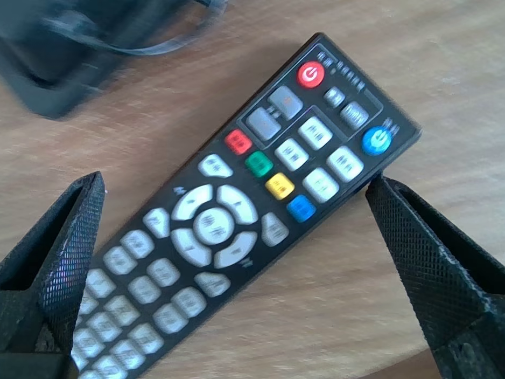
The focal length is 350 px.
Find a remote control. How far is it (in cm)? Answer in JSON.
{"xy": [315, 135], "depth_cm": 11.7}
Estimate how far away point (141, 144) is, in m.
0.155
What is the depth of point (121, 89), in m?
0.153
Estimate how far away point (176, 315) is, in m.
0.141
